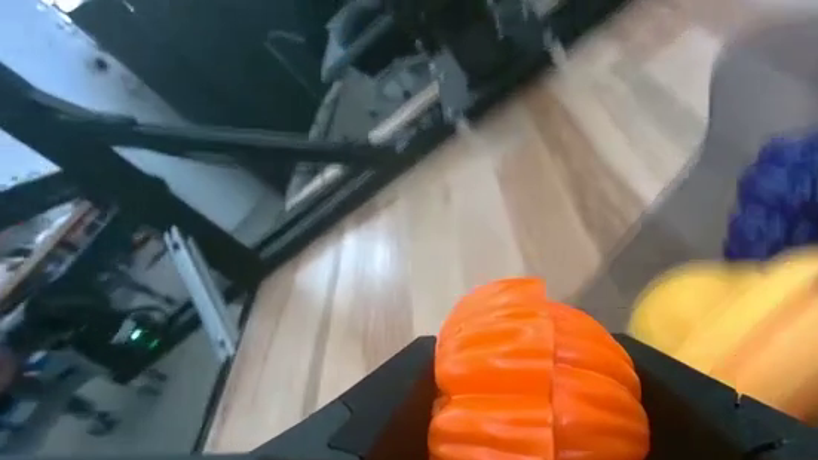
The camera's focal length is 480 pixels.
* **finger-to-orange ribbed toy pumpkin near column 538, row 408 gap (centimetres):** 4.1
